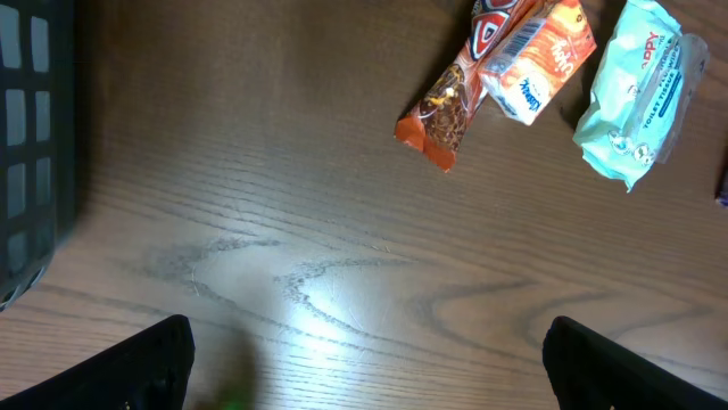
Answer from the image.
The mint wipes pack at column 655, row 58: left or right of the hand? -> Right.
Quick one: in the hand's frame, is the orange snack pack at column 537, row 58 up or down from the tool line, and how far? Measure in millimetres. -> Up: 53 millimetres.
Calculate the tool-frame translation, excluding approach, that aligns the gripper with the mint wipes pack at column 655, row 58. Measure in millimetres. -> Right: 197 millimetres, up: 52 millimetres.
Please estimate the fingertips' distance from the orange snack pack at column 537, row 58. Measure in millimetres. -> 221 millimetres.
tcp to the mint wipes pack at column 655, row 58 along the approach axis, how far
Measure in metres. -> 0.198 metres.
